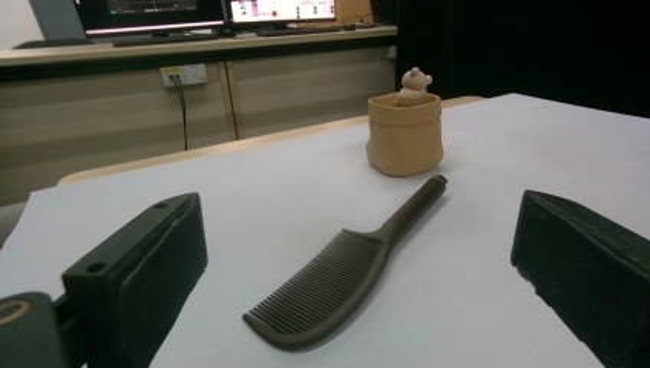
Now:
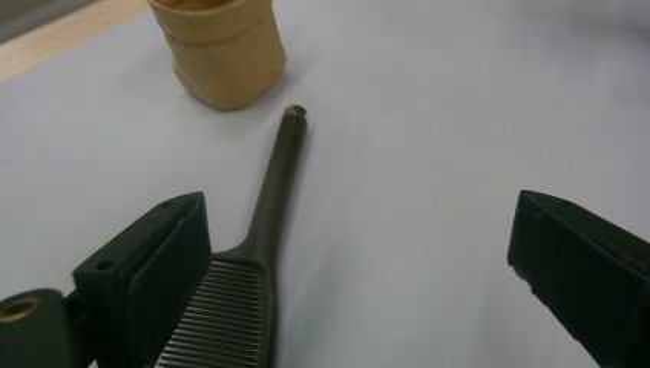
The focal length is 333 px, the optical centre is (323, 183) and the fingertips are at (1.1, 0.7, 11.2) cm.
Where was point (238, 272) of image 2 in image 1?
[366, 243]
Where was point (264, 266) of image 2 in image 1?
[385, 243]
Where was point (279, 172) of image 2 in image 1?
[415, 203]
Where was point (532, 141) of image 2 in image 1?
out of view
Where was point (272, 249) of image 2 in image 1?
[394, 238]
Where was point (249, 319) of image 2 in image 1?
[360, 271]
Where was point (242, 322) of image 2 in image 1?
[356, 271]
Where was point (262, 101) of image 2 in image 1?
[418, 177]
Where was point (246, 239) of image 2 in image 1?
[379, 229]
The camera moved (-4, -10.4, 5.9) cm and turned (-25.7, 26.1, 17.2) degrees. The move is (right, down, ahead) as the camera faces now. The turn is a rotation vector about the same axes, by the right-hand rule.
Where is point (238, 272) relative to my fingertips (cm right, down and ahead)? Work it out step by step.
Match in image 1: (366, 243)
Lens distortion: small
Corrected for the turn = (366, 243) rotated by (25.7, -26.1, -17.2) degrees = (202, 98)
Parallax in y = 98 - 272 = -174 px
Pixels from centre = 98 - 183 = -85 px
Depth = (focal length · move down - pixels from centre · move ahead) / parallax = (333 · (-10.4) - (-85) · 5.9) / (-174) = (-3463.2 - (-501.5)) / (-174) = -2961.7 / (-174) = 17.0 cm
Right of the camera = (x - centre x) · depth / focal length = (238 - 323) · 17.0 / 333 = -4.3 cm
Down from the camera = (y - centre y) · depth / focal length = (272 - 183) · 17.0 / 333 = 4.5 cm
From the fingertips = (right, down, depth) - fingertips = (-4.3, 4.5, 17.0) - (1.1, 0.7, 11.2) = (-5.4, 3.8, 5.8) cm
Between the fingers? no
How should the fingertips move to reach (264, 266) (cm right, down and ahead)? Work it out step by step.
Match in image 1: (385, 243)
Lens distortion: small
Corrected for the turn = (385, 243) rotated by (25.7, -26.1, -17.2) degrees = (221, 92)
Parallax in y = 92 - 266 = -174 px
Pixels from centre = 92 - 183 = -91 px
Depth = (focal length · move down - pixels from centre · move ahead) / parallax = (333 · (-10.4) - (-91) · 5.9) / (-174) = (-3463.2 - (-536.9)) / (-174) = -2926.3 / (-174) = 16.8 cm
Right of the camera = (x - centre x) · depth / focal length = (264 - 323) · 16.8 / 333 = -3.0 cm
Down from the camera = (y - centre y) · depth / focal length = (266 - 183) · 16.8 / 333 = 4.2 cm
From the fingertips = (right, down, depth) - fingertips = (-3.0, 4.2, 16.8) - (1.1, 0.7, 11.2) = (-4.1, 3.5, 5.6) cm
Between the fingers? no
